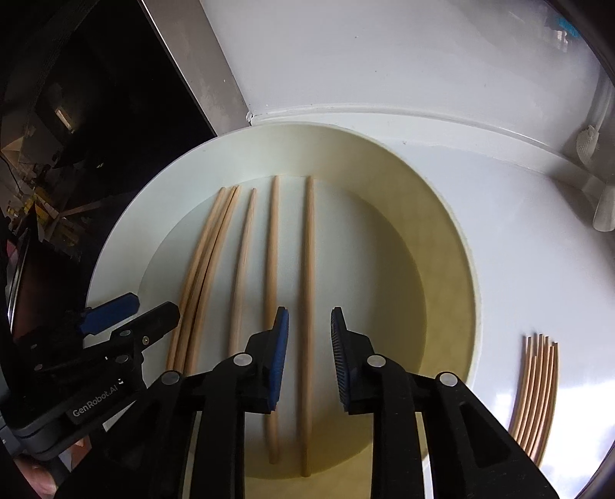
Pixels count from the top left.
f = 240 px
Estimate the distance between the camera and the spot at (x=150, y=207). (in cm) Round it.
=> 19 centimetres
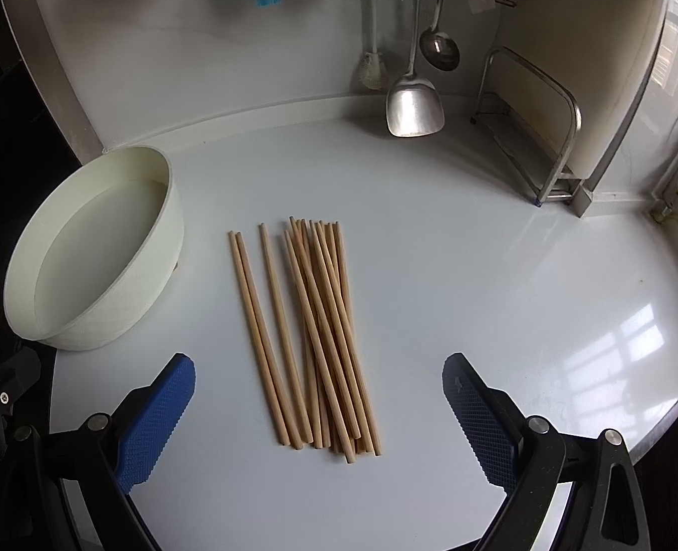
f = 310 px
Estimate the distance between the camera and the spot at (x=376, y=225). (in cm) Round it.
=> 34 centimetres
